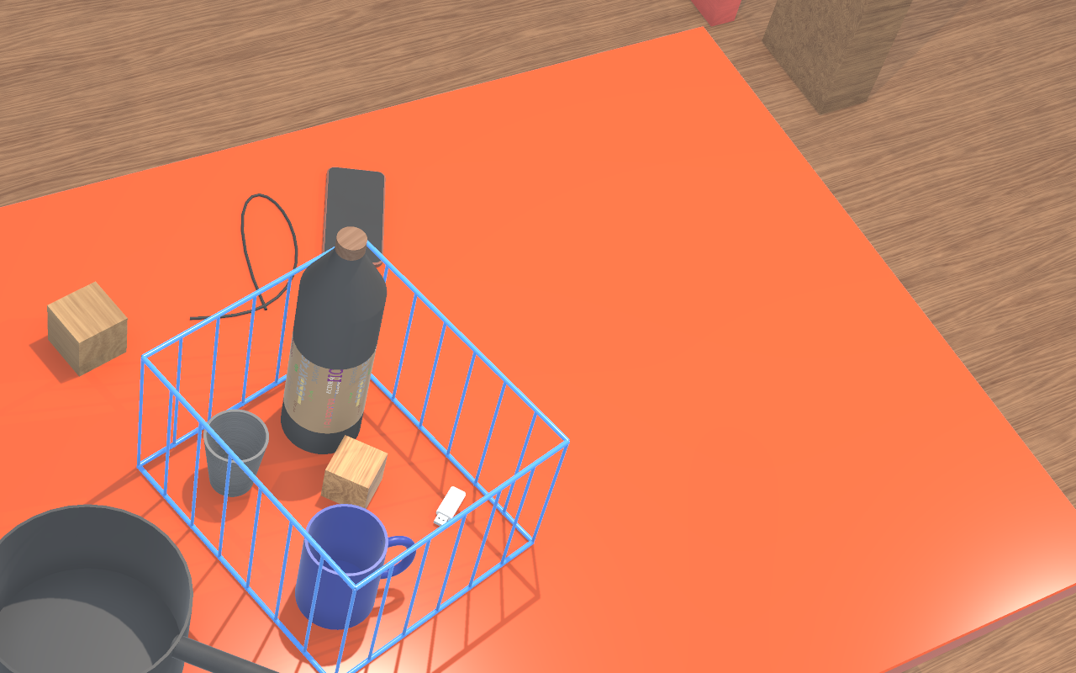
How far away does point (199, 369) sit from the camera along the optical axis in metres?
2.093

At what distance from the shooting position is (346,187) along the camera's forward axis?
7.498 feet

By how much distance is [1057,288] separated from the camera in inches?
140.65

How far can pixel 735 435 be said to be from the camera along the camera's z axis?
7.143ft

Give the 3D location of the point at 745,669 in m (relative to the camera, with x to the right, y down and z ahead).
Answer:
(0.218, 0.349, 1.991)

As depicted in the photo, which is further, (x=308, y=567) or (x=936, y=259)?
(x=936, y=259)

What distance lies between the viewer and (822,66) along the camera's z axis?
3.685m

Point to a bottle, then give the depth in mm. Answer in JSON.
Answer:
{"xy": [333, 346], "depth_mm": 1904}

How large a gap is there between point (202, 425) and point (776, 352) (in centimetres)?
75.8

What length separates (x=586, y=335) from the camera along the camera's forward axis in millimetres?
2226

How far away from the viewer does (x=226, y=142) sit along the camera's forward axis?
340.5 centimetres

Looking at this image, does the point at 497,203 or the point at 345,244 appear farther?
the point at 497,203

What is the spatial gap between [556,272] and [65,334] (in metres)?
0.587

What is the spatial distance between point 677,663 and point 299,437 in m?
0.469

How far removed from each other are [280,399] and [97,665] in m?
0.376

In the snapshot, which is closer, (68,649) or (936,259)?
(68,649)

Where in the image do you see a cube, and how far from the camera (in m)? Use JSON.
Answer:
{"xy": [87, 328], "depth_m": 2.024}

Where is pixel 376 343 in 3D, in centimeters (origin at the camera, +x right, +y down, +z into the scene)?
(-16.6, 0.7, 194.8)

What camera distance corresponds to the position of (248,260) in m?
2.195
